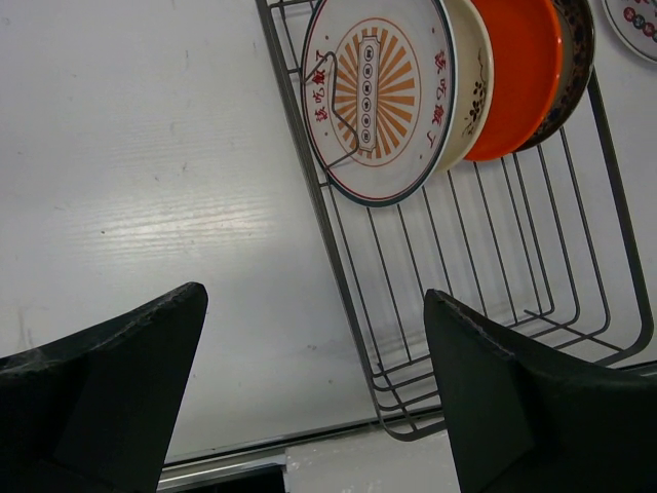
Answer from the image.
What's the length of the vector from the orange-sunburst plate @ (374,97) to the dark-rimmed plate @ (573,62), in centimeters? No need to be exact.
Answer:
15
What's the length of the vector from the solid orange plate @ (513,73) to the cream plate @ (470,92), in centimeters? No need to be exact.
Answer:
6
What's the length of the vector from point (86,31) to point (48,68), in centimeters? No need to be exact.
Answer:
5
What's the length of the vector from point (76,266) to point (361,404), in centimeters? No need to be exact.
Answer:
30
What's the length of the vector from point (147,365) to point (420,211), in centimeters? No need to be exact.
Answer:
35
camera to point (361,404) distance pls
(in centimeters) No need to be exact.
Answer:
41
